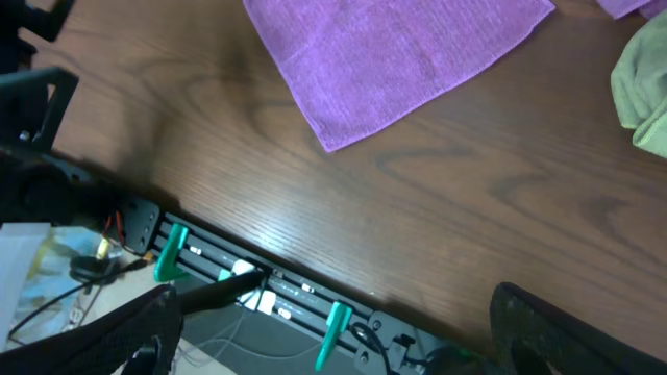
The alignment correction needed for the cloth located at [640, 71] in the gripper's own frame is 30 centimetres right and 4 centimetres up.
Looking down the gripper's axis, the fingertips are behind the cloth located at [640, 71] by 28 centimetres.
